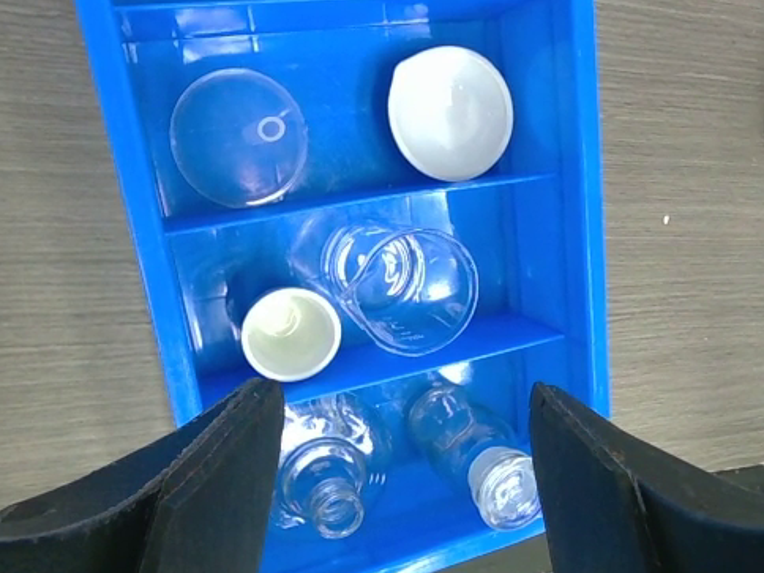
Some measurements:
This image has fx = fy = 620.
Is the small white cup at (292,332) within 30 cm of the gripper's fingertips in a straight line? (Y/N) -> Y.
Does the blue plastic compartment tray at (316,10) show up to the left of the hand in the frame? (Y/N) -> Y.
Answer up or down. In the frame, which way is the blue plastic compartment tray at (316,10) from the small white cup? -> up
